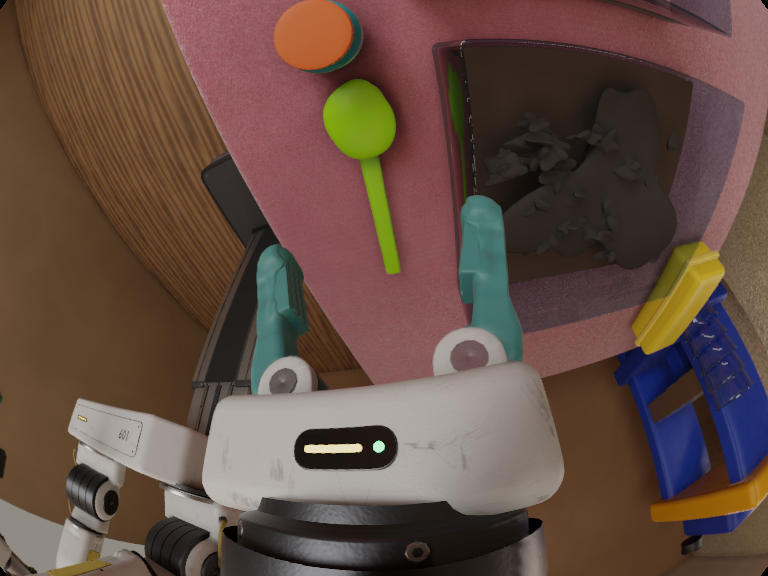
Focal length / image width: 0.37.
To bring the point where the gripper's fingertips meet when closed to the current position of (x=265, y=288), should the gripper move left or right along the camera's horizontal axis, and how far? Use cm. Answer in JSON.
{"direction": "left", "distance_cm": 4.3}

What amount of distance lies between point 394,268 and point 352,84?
308 millimetres

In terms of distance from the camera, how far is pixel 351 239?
18.12 inches

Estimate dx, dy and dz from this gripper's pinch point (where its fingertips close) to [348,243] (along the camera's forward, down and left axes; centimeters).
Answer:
(34.5, -5.2, 5.5)

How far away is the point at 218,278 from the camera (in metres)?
1.558

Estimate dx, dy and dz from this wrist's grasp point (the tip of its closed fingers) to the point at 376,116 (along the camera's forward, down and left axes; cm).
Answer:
(16.5, -17.4, 0.5)

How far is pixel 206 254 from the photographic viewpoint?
1416mm

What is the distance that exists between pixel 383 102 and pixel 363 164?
0.095 meters

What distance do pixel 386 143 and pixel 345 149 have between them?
0.051 meters

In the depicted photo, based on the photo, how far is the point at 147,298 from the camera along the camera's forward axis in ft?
4.695

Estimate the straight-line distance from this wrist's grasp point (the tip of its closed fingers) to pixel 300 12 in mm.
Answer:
230

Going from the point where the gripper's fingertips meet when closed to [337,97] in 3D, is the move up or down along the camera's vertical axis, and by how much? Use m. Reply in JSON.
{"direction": "up", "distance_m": 0.194}

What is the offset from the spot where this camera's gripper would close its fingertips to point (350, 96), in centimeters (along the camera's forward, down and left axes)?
(14.8, -19.3, 3.4)

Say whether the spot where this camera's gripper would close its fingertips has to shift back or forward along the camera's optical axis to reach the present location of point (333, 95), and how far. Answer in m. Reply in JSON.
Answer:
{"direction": "forward", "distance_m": 0.150}

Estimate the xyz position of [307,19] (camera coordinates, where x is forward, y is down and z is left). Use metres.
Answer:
(0.163, -0.232, 0.066)

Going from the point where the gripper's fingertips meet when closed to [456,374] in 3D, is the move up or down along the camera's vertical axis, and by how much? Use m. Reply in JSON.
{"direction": "down", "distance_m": 0.037}

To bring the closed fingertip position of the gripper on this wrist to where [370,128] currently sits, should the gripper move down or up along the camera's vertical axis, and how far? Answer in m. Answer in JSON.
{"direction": "up", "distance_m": 0.164}

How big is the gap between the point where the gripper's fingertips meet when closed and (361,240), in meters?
0.347

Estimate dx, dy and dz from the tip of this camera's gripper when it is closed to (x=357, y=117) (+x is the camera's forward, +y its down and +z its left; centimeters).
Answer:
(16.5, -17.3, 2.7)

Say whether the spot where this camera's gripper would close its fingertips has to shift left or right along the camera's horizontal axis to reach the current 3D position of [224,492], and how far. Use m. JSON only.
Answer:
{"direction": "left", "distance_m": 0.028}
